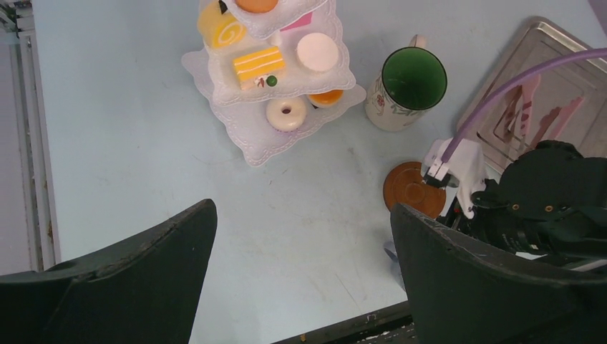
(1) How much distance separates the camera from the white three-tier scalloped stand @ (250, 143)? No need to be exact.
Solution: 21 in
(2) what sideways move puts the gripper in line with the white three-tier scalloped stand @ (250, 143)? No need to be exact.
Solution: left: 4 in
